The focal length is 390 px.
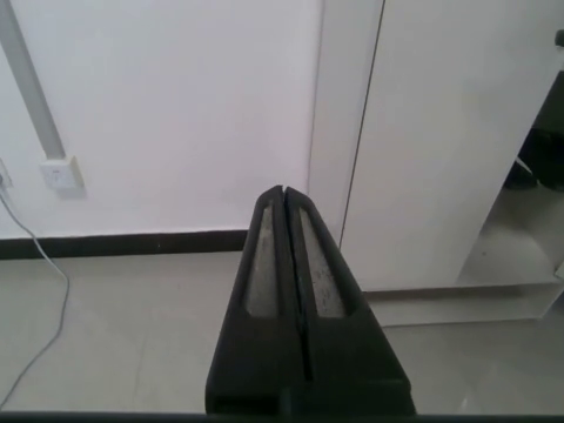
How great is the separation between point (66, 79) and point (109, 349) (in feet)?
1.50

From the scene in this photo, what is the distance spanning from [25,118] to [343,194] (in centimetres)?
53.3

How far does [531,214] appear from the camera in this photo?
0.73 metres

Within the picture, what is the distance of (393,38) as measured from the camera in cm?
39.1

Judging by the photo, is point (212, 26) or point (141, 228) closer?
point (212, 26)

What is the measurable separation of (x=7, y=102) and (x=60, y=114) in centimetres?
8.2

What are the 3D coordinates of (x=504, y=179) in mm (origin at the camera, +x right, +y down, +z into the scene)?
(290, -42, 527)

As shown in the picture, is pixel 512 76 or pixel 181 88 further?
pixel 181 88

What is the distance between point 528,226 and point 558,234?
7.2cm

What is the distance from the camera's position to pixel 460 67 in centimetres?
42.2

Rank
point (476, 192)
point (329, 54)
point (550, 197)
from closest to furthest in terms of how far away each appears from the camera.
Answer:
point (329, 54), point (476, 192), point (550, 197)

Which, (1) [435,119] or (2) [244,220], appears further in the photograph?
(2) [244,220]

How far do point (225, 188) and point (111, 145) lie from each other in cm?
22.1

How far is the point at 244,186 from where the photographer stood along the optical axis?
0.74m

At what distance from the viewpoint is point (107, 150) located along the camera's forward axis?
663 mm

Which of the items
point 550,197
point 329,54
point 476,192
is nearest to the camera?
point 329,54

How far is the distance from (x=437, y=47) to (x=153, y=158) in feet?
1.59

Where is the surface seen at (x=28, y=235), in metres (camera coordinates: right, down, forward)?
(-0.516, 0.049, 0.738)

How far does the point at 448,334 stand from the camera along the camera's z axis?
72.8 cm

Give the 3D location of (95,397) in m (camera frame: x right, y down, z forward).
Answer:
(-0.299, 0.298, 0.585)

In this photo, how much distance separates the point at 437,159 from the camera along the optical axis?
491 mm

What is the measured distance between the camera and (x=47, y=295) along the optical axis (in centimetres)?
71.6

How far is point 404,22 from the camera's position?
384mm
